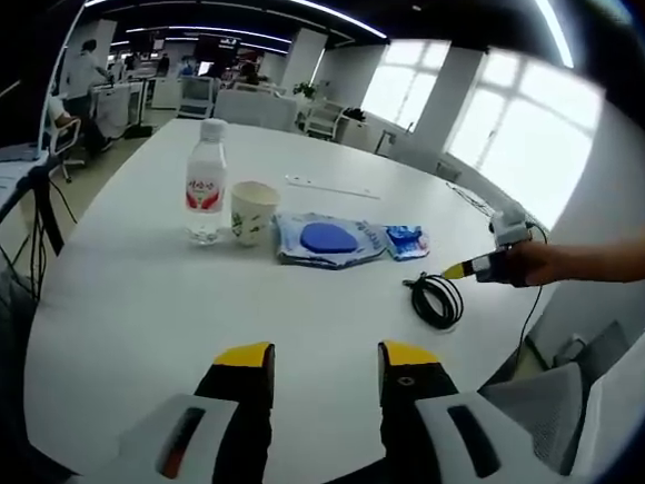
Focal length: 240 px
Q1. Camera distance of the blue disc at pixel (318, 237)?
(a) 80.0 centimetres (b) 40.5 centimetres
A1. (b)

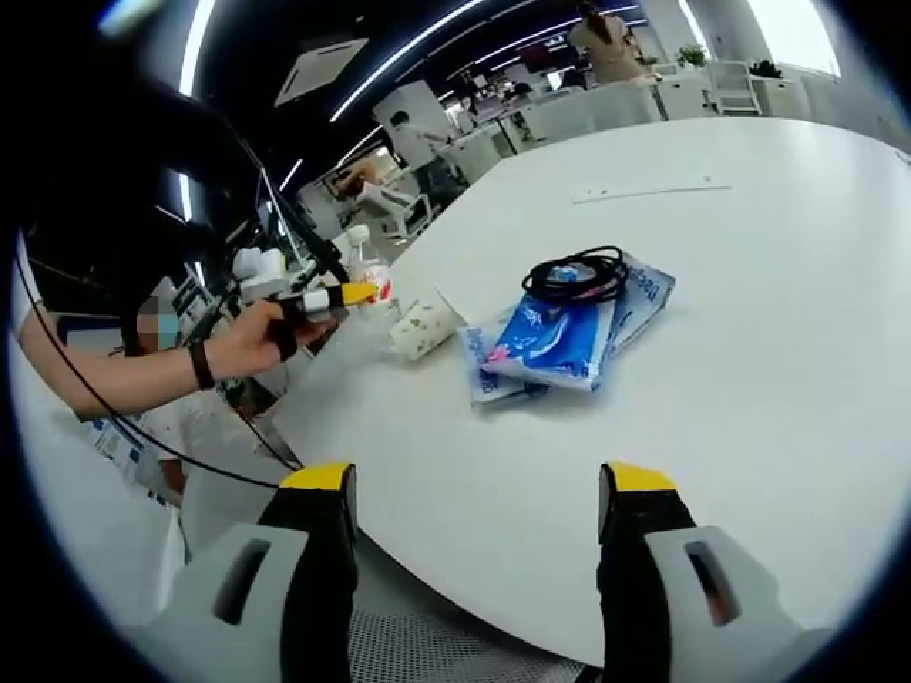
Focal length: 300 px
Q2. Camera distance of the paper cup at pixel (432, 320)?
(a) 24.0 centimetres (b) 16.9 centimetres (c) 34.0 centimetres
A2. (c)

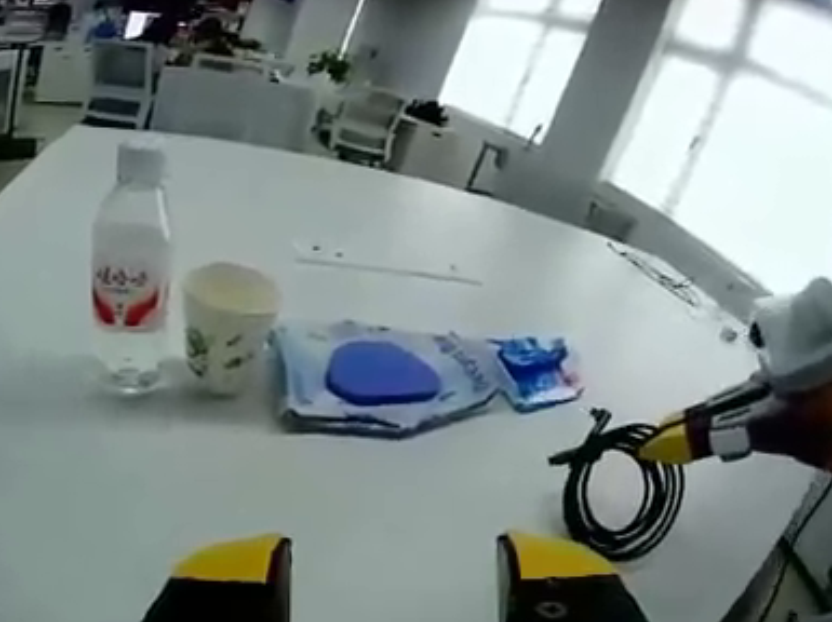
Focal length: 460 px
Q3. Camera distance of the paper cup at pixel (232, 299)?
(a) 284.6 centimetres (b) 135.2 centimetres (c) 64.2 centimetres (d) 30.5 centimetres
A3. (d)

